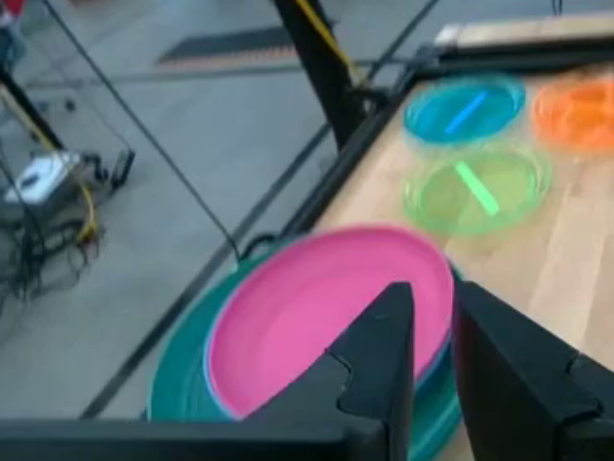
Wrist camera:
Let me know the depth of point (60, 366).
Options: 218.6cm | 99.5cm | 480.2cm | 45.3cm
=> 218.6cm
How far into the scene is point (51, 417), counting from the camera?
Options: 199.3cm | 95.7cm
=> 199.3cm
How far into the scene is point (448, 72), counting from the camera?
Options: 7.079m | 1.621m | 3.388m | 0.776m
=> 0.776m
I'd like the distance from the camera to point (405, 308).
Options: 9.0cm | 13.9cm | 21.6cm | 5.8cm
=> 9.0cm
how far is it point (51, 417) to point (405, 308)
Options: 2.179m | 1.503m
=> 2.179m
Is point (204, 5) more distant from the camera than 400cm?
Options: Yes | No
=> Yes
